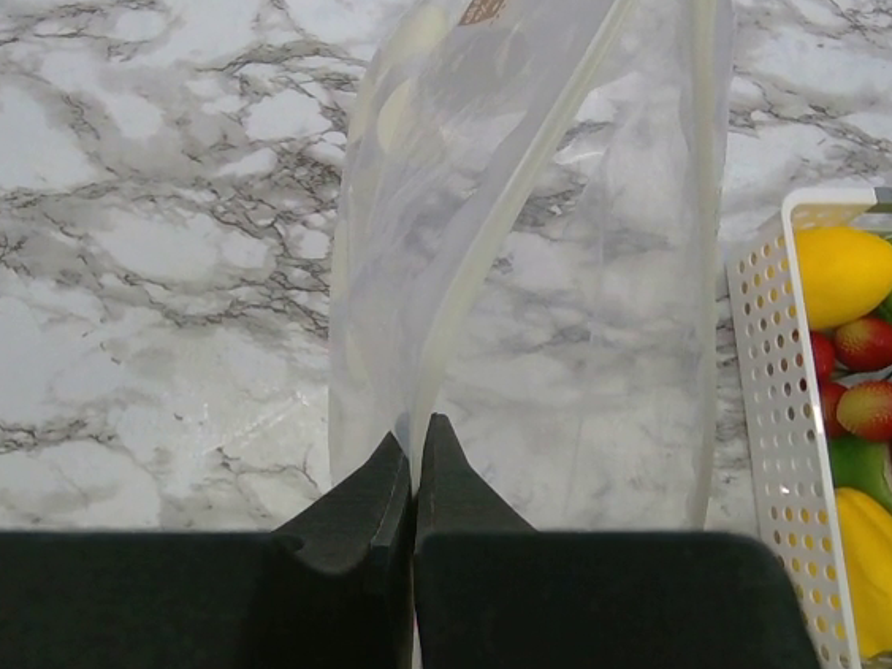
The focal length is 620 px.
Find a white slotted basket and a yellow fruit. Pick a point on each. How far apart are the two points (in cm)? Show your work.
White slotted basket: at (794, 498), depth: about 36.5 cm
Yellow fruit: at (851, 268), depth: about 37.0 cm
Difference in the image plane: about 14.2 cm
Depth difference = 37.0 - 36.5 = 0.5 cm
Total distance = sqrt(difference in the image plane^2 + depth difference^2) = sqrt(14.2^2 + 0.5^2) = 14.2 cm
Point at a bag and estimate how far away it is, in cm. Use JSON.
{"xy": [555, 328], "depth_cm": 43.3}
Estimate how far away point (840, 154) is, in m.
0.481
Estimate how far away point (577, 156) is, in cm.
46.1
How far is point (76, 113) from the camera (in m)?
0.421
